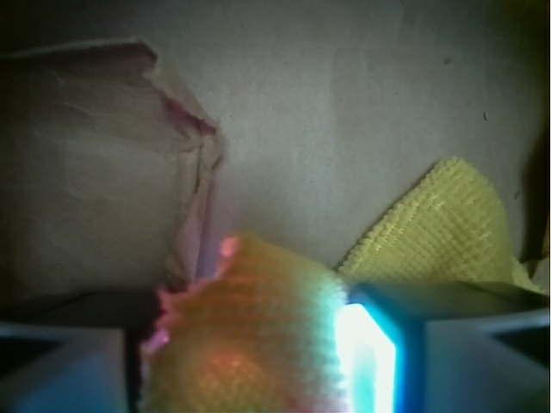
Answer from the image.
What depth does the camera see the spot at pixel 225,65 at? -> 88 mm.
So how far away from us is the spot at pixel 444,74 in this picture? -> 95 mm.
What distance is the spot at pixel 426,95 from the camera at? -> 95 mm.
How far into the scene is the spot at pixel 294,182, counting from the camera? -> 91 mm.
please estimate depth for the spot at pixel 280,89 -> 90 mm.
how about the spot at pixel 378,58, is it farther than 150 mm from the camera
Return a boolean. -> False
